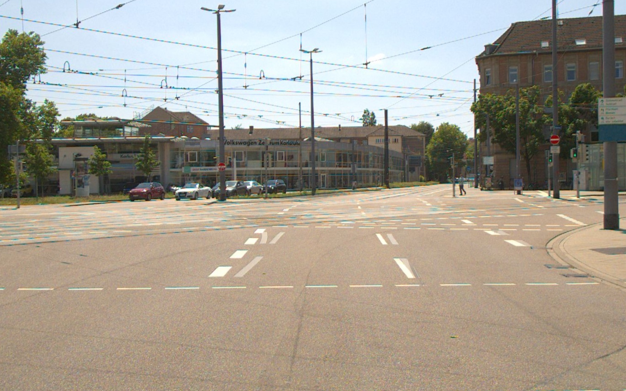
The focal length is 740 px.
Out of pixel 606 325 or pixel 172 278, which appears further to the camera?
pixel 172 278

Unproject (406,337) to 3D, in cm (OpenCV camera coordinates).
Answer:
(94, 136, 744)

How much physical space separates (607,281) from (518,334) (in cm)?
502

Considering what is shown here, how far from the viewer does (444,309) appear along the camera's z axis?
9.21 m

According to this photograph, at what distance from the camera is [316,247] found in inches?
687

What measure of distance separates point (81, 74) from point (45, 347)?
21888 millimetres

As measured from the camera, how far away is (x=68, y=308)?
9.23 m

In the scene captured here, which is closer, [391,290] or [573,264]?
[391,290]

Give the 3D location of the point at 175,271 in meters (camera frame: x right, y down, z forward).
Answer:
(-2.46, 1.29, 13.18)

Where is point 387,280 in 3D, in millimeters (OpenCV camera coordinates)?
(1198, 1303, 11855)

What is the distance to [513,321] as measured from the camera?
8.39 m

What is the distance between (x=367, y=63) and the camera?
93.6 feet

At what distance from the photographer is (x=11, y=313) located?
28.9ft

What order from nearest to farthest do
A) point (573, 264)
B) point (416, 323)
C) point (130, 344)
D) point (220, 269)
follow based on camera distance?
point (130, 344)
point (416, 323)
point (220, 269)
point (573, 264)

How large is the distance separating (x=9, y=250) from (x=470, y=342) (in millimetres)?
12595

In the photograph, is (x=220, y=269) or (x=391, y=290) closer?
(x=391, y=290)

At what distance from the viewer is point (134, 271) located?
13.0 metres

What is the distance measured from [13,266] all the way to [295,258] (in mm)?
5381

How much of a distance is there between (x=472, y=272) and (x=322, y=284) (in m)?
3.00

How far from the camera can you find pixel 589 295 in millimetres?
10352

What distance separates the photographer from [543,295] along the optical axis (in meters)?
10.2

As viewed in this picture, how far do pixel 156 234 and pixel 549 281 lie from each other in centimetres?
1216

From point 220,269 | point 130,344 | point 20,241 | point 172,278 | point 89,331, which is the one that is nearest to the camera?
point 130,344
